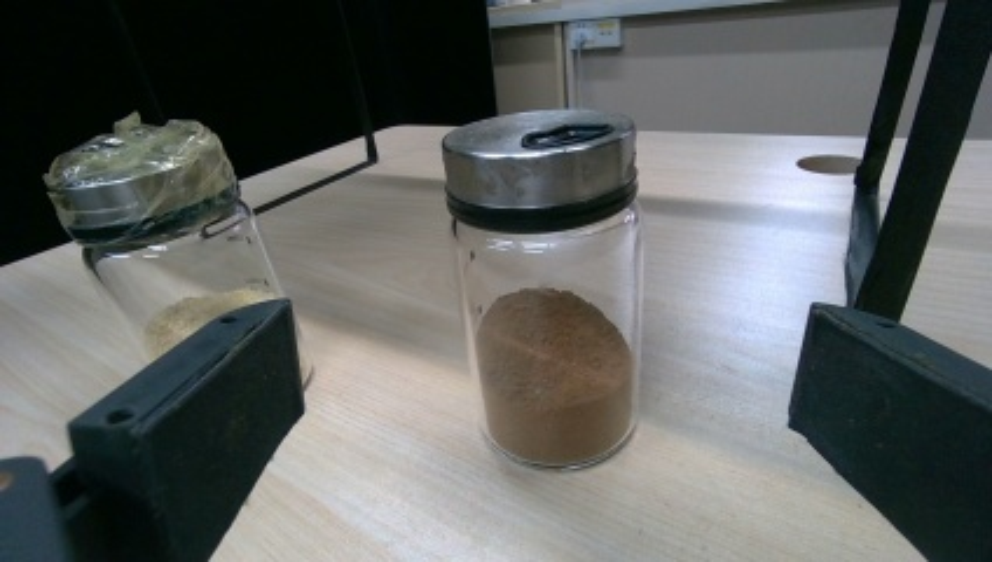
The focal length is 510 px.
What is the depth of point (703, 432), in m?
0.179
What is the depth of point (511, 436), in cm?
17.5
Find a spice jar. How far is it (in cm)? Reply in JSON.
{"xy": [539, 165], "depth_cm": 12.4}
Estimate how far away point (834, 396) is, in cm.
7.7
